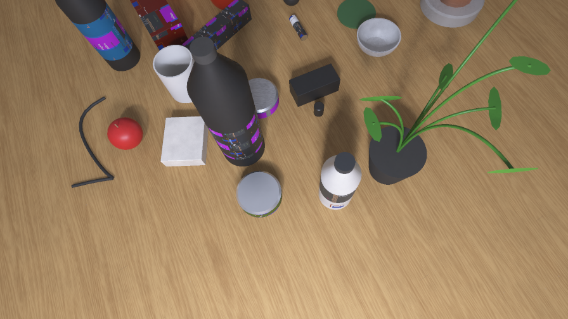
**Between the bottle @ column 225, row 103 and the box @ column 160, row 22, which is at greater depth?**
box

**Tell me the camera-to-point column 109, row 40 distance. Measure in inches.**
27.7

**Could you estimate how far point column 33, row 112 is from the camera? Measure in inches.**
30.1

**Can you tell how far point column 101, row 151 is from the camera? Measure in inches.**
28.4

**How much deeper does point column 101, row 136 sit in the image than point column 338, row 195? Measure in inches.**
7.2

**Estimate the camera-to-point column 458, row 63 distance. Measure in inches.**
29.5

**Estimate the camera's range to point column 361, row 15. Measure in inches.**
31.8

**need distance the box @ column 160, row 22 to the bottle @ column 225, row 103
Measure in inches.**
15.3

